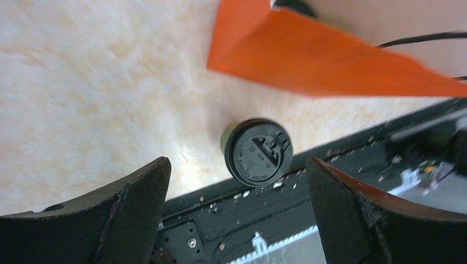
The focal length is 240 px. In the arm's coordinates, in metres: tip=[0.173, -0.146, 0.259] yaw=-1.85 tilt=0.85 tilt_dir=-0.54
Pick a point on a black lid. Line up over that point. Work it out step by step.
Black lid: pixel (258, 153)
Spot straight below the gripper: (195, 135)
Error right in the picture ≈ 0.064 m
Error up in the picture ≈ -0.016 m
Picture right, in the arm's axes = (cos(yaw), sin(yaw)) = (cos(-1.85), sin(-1.85)) = (-0.276, -0.961)
Picture up, in the arm's axes = (-sin(yaw), cos(yaw)) = (0.961, -0.276)
Move = error right × picture right + error up × picture up = 0.064 × (-0.276, -0.961) + (-0.016) × (0.961, -0.276) = (-0.033, -0.057) m
New position = tip + move = (0.173, -0.146) + (-0.033, -0.057) = (0.140, -0.203) m
Length of the move = √((-0.033)² + (-0.057)²) = 0.066 m
Lined up to begin with (within 0.02 m)? 0.066 ≥ 0.02, so no
